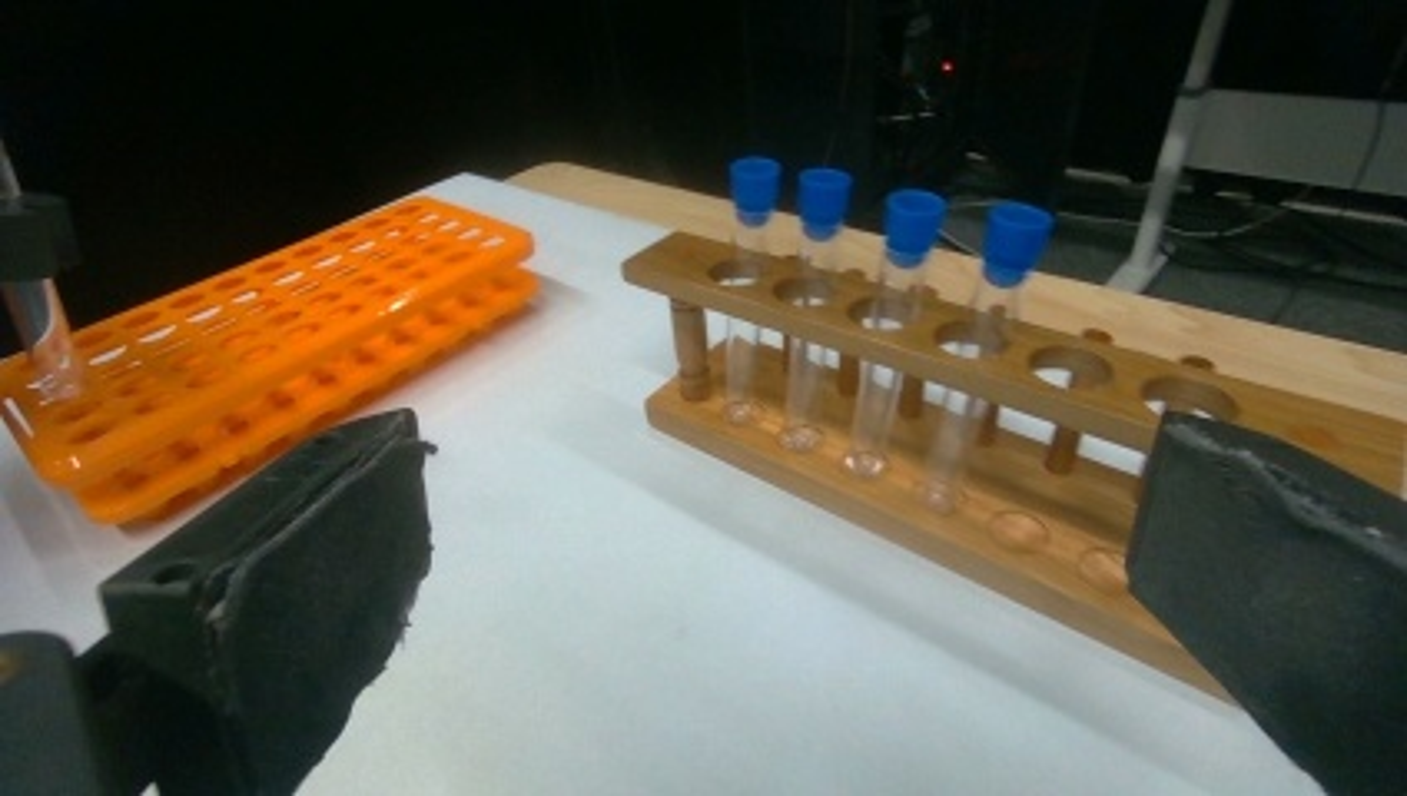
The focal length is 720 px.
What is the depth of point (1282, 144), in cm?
132.1
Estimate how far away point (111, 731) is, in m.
0.05
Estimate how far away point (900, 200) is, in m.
0.22
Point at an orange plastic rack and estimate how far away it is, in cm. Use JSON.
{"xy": [237, 363], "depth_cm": 32.5}
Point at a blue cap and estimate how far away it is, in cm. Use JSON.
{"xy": [1017, 223], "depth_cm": 19.4}
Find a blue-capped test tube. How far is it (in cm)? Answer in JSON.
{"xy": [917, 207], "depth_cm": 21.5}
